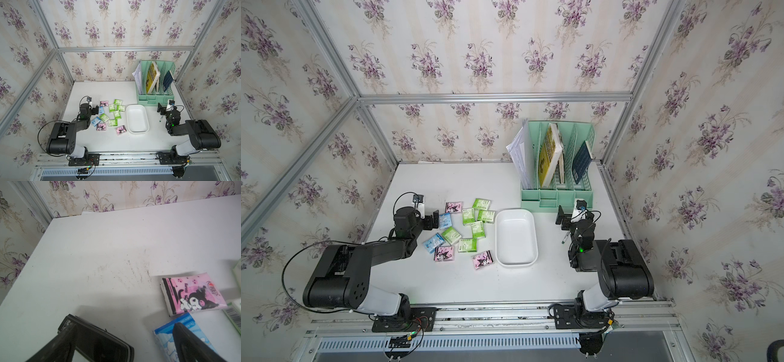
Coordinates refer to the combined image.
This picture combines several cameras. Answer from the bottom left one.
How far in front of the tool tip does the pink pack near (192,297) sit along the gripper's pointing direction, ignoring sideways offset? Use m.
approx. 0.051 m
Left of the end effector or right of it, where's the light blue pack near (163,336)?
right
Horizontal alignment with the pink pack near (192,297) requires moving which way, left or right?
right
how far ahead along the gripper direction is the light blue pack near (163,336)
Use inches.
approx. 0.6 in
